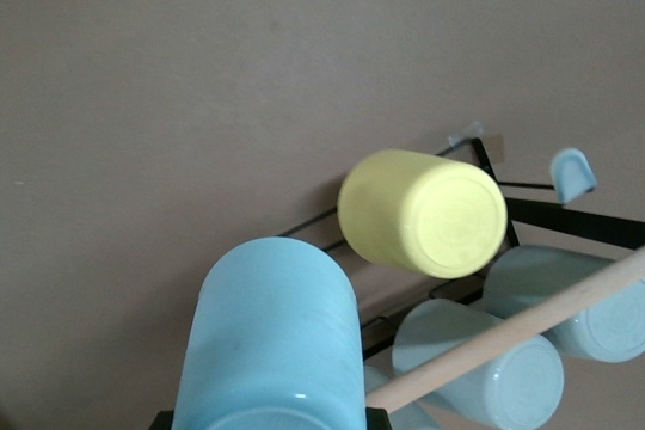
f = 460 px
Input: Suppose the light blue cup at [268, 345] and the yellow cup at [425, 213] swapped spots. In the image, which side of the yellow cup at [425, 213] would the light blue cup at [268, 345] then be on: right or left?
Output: right
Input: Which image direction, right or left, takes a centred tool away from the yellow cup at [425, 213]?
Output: left
